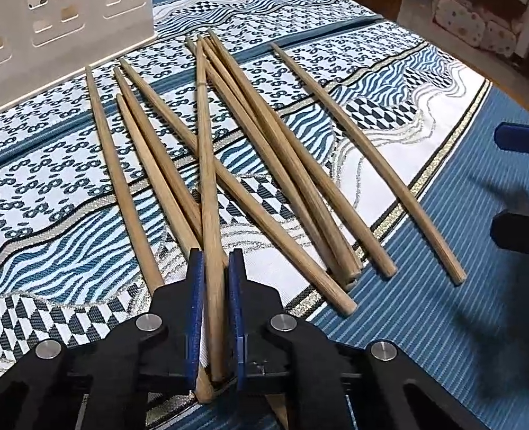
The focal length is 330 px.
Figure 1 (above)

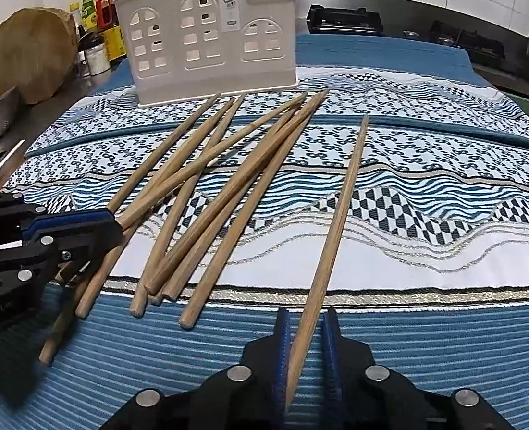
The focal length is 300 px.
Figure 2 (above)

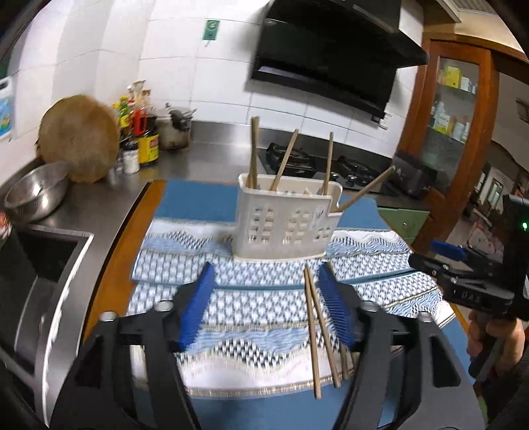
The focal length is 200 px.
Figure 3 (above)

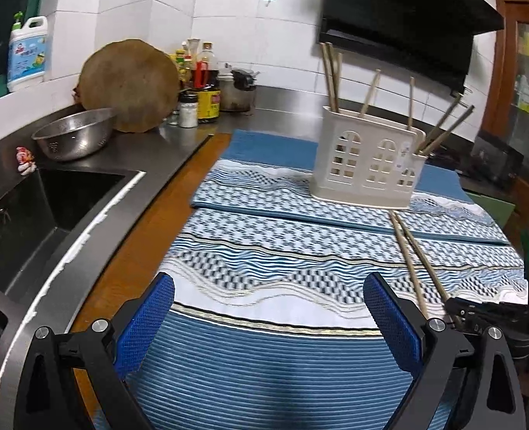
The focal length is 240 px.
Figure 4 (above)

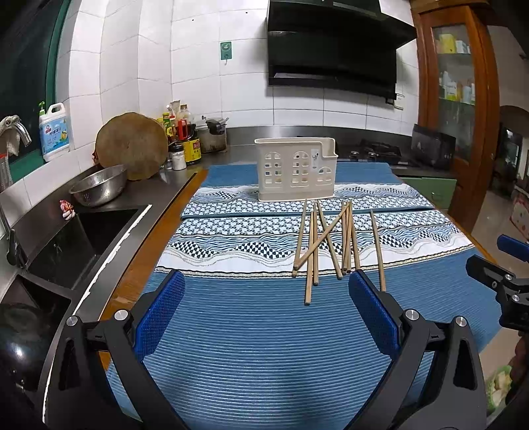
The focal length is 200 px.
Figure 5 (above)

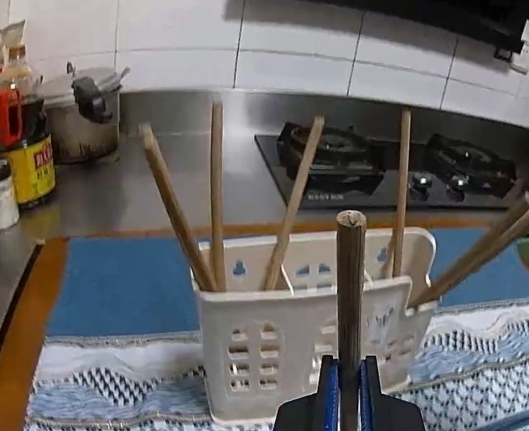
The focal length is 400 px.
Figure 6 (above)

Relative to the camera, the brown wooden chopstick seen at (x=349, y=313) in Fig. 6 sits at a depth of ten centimetres.
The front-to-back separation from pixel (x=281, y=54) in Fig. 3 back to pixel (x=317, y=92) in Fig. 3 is seventeen centimetres.
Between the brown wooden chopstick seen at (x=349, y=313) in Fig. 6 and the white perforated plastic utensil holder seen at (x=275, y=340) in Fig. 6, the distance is seventeen centimetres.
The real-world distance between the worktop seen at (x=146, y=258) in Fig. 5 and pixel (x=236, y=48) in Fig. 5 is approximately one hundred twenty-seven centimetres.
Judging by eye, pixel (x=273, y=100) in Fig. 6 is one hundred six centimetres from the camera.
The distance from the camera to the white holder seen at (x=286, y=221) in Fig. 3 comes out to thirty-three centimetres.
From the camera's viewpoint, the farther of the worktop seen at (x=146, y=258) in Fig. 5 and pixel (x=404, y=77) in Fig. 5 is pixel (x=404, y=77) in Fig. 5.
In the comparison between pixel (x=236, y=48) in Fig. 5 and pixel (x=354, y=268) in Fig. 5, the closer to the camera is pixel (x=354, y=268) in Fig. 5.
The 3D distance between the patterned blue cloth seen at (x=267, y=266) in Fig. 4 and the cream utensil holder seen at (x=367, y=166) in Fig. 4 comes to twenty-two centimetres.
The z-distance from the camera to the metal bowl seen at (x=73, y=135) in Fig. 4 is forty-one centimetres.
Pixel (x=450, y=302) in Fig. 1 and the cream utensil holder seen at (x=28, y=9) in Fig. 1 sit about thirty-one centimetres from each other.
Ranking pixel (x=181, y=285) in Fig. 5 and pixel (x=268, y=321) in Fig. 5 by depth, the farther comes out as pixel (x=268, y=321) in Fig. 5.
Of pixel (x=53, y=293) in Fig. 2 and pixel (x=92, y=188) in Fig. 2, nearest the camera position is pixel (x=53, y=293) in Fig. 2.
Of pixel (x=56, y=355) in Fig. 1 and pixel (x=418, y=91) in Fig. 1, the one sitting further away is pixel (x=418, y=91) in Fig. 1.
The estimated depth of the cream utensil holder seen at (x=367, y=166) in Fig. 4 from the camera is thirty-four centimetres.
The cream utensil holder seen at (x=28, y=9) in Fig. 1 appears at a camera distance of fourteen centimetres.
